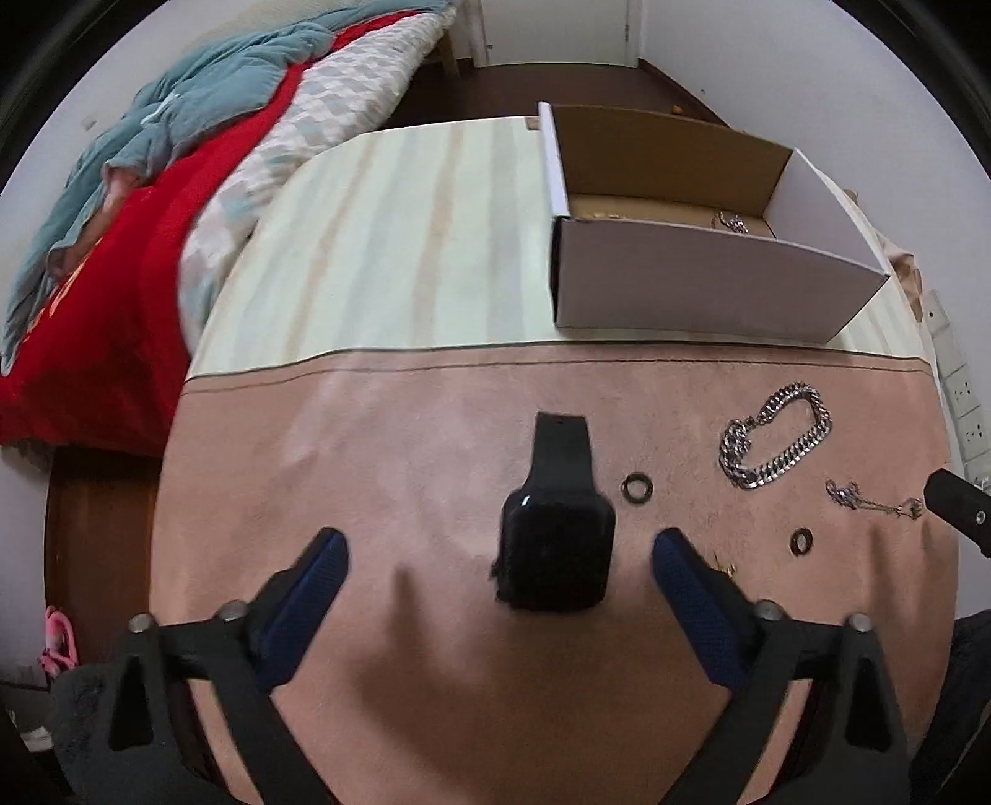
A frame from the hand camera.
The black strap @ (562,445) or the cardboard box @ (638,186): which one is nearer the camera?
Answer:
Should be the black strap.
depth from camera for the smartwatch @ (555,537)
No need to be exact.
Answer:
About 0.10 m.
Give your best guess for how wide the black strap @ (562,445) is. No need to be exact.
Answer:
I'd put it at 0.02 m.
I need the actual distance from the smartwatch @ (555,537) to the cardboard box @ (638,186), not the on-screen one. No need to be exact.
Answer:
Roughly 0.23 m.
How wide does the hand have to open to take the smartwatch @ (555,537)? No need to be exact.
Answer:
Approximately 0.03 m.
